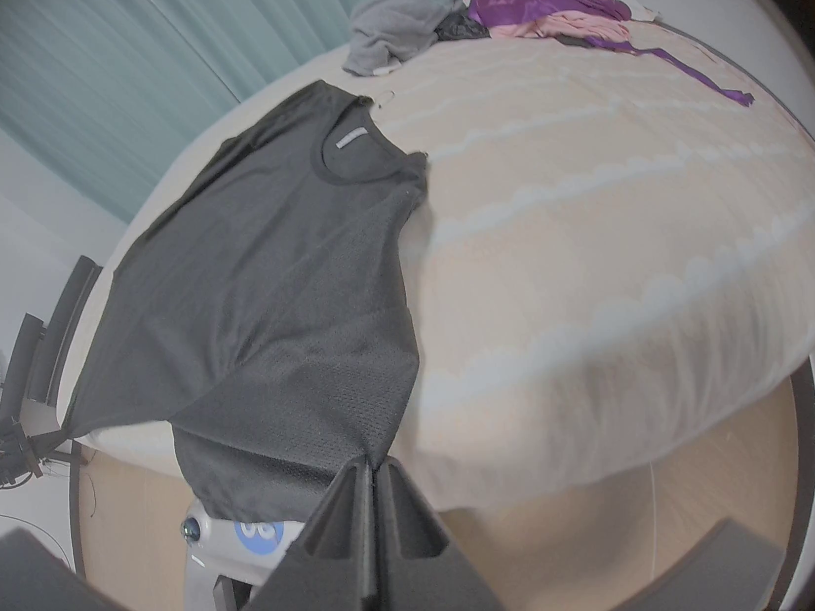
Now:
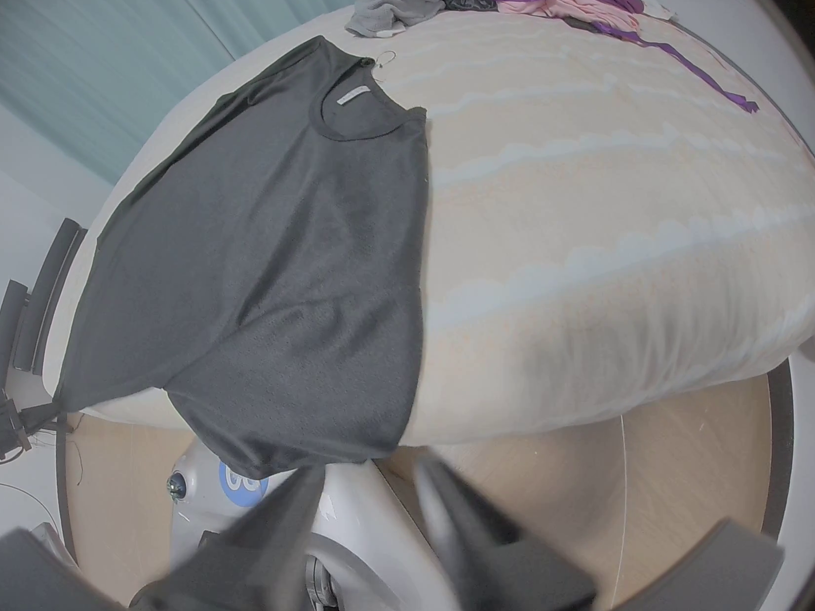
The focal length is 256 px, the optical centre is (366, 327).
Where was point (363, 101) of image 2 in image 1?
[361, 144]
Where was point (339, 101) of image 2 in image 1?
[338, 145]
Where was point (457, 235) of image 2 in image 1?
[472, 296]
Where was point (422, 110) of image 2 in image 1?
[423, 155]
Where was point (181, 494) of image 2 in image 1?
[195, 538]
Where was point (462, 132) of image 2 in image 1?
[469, 173]
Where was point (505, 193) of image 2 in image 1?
[521, 243]
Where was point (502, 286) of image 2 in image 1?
[524, 353]
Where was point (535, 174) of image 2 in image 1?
[551, 217]
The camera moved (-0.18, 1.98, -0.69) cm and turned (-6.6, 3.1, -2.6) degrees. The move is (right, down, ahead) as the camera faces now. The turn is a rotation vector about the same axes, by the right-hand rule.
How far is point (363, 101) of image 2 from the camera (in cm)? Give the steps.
In image 1: (361, 144)
Lens distortion: too large to triangulate
Depth by eye ≈ 17.9 cm
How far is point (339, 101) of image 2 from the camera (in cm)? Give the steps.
In image 1: (338, 145)
Lens distortion: too large to triangulate
Depth by eye ≈ 19.1 cm
